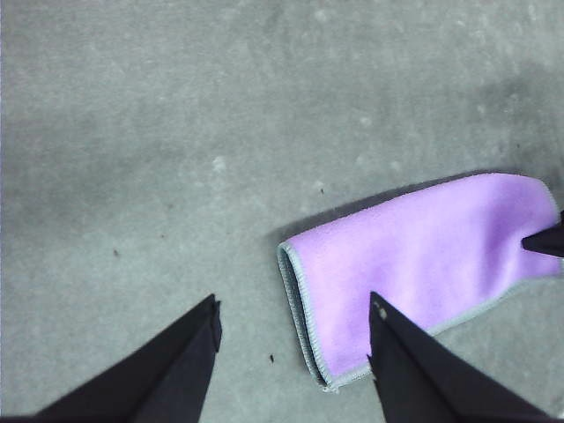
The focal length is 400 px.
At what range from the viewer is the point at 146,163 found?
259 mm

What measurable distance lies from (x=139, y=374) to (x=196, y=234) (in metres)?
0.191

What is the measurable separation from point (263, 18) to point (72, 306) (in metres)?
0.235

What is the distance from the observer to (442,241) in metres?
0.329

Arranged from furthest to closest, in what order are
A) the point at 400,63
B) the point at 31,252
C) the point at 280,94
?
the point at 400,63 > the point at 280,94 > the point at 31,252

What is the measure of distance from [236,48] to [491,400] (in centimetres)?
27.6

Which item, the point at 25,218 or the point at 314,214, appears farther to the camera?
the point at 314,214

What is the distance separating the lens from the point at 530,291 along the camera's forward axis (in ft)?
1.266

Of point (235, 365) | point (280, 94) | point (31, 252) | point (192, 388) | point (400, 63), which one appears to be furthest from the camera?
point (400, 63)

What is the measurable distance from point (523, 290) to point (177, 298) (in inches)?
12.52

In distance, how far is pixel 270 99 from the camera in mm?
297

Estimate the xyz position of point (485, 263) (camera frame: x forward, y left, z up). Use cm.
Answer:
(35.2, -16.8, -4.6)

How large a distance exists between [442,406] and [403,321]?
0.033 metres

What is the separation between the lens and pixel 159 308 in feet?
0.835

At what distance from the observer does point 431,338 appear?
0.097 m

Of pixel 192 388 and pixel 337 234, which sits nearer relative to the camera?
pixel 192 388

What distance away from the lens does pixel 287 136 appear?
0.982 feet

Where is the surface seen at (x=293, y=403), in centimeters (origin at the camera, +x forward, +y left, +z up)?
(28.3, 0.0, -13.5)

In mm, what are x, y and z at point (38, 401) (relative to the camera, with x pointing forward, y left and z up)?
(225, 144, -107)

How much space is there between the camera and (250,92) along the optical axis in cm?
29.1

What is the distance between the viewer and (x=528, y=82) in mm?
408

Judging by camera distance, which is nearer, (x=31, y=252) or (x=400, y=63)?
(x=31, y=252)

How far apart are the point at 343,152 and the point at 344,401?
18.9 centimetres
